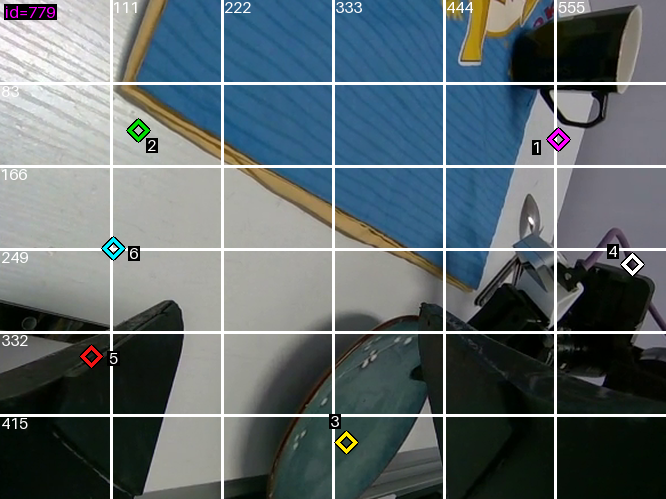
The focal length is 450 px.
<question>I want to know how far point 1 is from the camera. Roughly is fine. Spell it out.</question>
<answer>Twenty-eight inches.</answer>
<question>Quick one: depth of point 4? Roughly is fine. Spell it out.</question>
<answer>Twenty-six inches.</answer>
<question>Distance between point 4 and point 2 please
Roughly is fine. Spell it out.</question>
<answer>Twenty-eight inches.</answer>
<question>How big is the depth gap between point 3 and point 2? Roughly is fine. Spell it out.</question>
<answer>Seven inches.</answer>
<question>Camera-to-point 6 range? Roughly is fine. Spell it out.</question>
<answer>Nine inches.</answer>
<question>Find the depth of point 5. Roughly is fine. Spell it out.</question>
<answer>Four inches.</answer>
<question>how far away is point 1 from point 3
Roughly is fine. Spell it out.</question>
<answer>Twenty-three inches.</answer>
